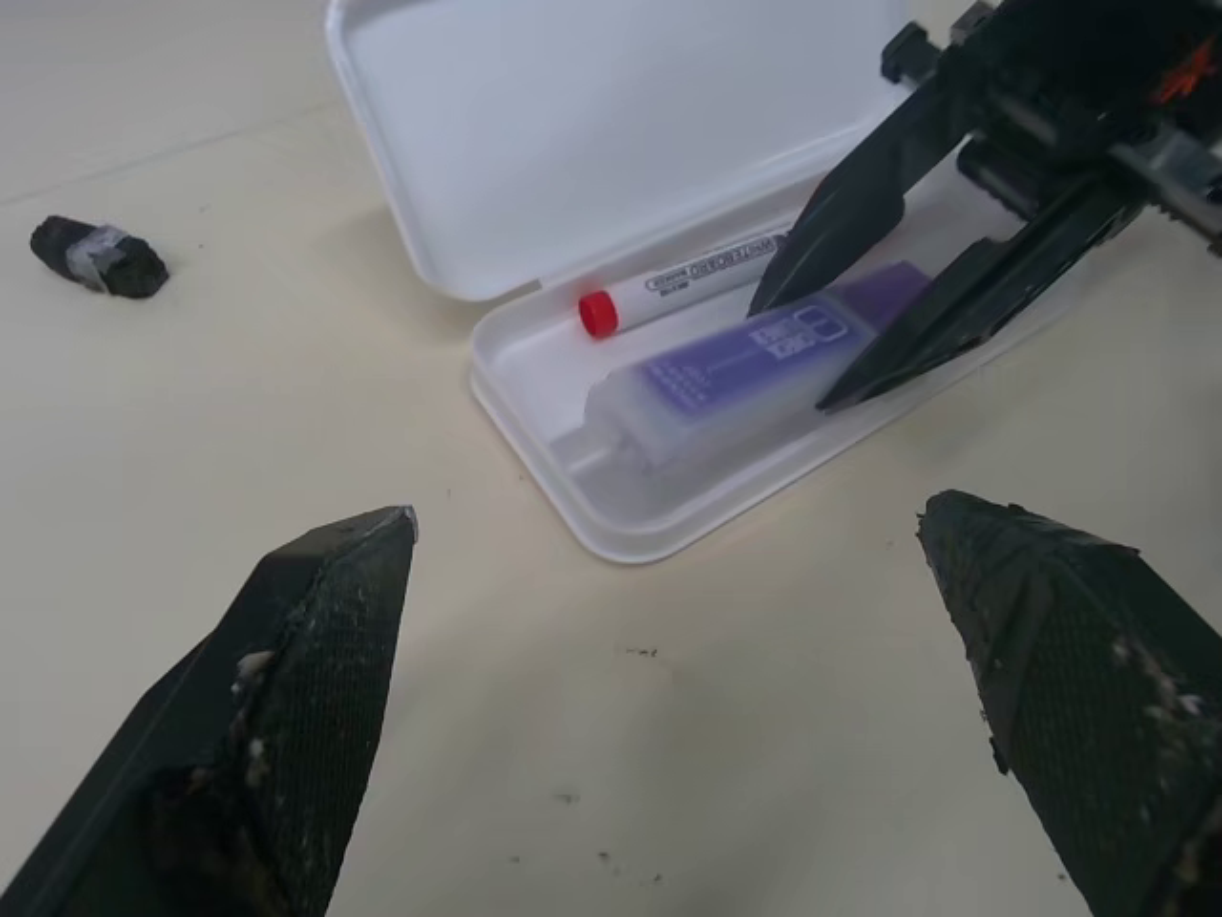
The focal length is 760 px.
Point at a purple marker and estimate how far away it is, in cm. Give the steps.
Location: (697, 400)
Edge pixels: (744, 321), (783, 421)
Span in the image = √((783 - 744)² + (421 - 321)²) = 107 px
Actual span ≈ 2.7 cm
Distance from the camera = focal length · actual span / span in the image = 760 · 2.7 / 107 = 19.2 cm
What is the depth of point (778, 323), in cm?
19.1
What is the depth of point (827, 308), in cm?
19.6
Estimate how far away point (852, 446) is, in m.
0.217
